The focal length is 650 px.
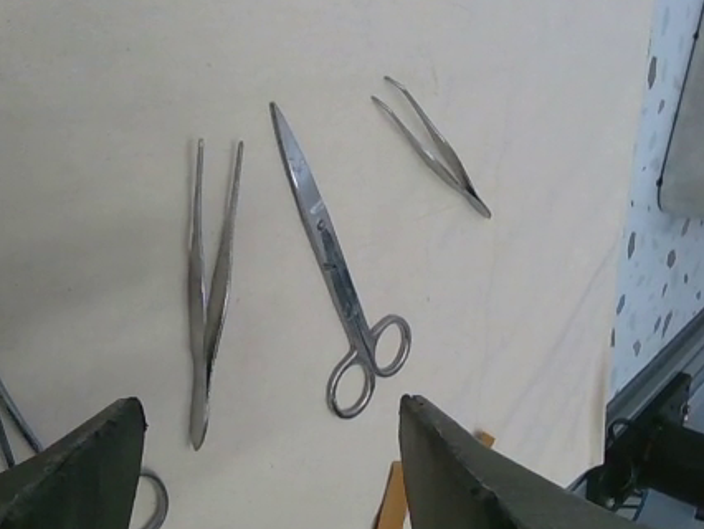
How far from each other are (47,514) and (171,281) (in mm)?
113

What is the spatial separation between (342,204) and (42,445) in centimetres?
13.1

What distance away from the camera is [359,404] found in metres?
0.276

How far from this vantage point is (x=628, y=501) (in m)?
0.576

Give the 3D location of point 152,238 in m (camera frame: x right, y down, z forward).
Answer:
(-0.059, -0.007, 0.187)

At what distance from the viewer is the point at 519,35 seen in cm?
30.4

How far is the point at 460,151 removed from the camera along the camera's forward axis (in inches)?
11.44

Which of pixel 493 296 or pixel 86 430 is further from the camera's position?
pixel 493 296

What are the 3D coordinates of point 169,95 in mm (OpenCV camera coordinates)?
(-52, -48, 181)

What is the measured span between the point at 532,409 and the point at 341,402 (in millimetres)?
186

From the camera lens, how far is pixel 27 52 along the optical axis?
0.151 meters

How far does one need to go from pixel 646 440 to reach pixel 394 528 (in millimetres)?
351

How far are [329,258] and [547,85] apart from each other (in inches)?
6.46

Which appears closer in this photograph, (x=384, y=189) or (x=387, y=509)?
(x=384, y=189)

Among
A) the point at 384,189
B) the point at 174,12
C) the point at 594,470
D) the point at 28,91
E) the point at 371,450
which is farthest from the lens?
the point at 594,470

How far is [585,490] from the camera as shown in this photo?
1.733 feet

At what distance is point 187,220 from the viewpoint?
0.638ft

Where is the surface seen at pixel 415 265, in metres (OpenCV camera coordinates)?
(0.027, 0.001, 0.286)

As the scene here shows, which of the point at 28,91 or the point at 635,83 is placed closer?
the point at 28,91

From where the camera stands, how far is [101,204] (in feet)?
0.566

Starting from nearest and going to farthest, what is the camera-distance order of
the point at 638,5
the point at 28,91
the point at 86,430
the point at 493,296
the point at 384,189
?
the point at 86,430
the point at 28,91
the point at 384,189
the point at 493,296
the point at 638,5

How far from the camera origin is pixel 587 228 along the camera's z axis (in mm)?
406

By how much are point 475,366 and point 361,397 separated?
0.293 ft
